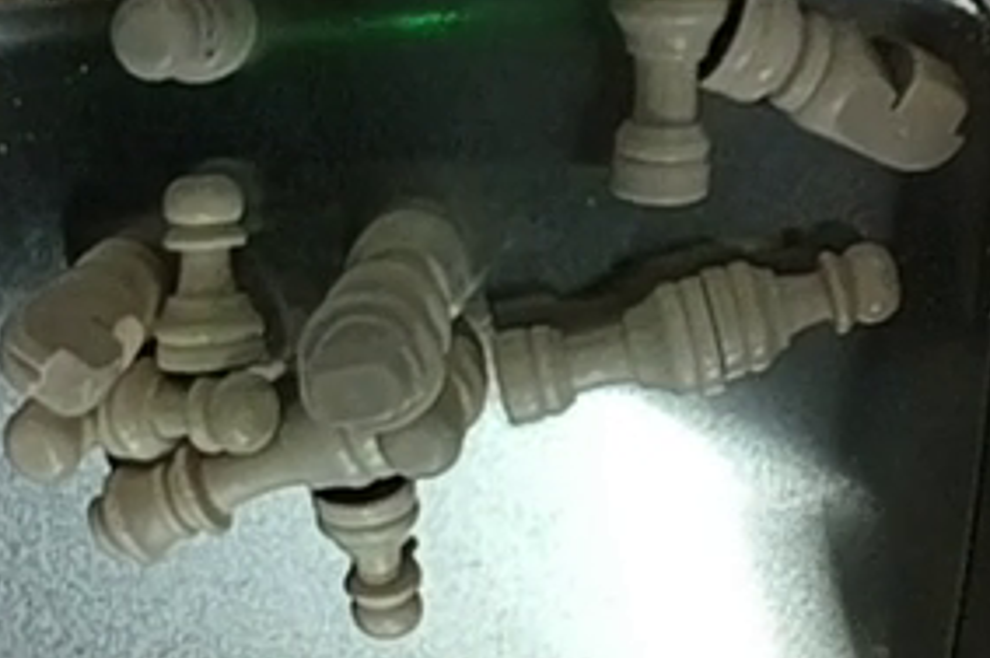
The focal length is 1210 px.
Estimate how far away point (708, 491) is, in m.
0.19
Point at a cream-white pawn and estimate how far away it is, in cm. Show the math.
Pixel: (711, 327)
Endpoints: (502, 394), (897, 273)
Size in the image = sqrt((897 - 502)^2 + (394 - 273)^2) = 413 px
Physical size ≈ 5.7 cm
Distance = focal length * physical size / size in the image = 1210 * 5.7 / 413 = 16.7 cm
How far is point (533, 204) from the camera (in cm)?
17.6
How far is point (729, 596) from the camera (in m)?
0.19
